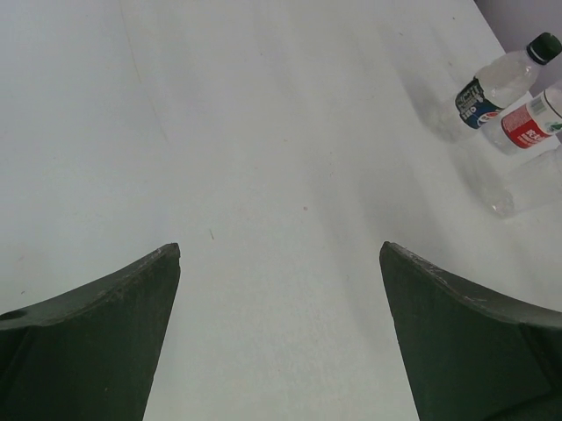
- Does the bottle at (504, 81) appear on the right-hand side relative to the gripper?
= Yes
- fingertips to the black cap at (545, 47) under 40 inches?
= Yes
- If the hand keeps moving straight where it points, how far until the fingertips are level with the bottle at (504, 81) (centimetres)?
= 29.1
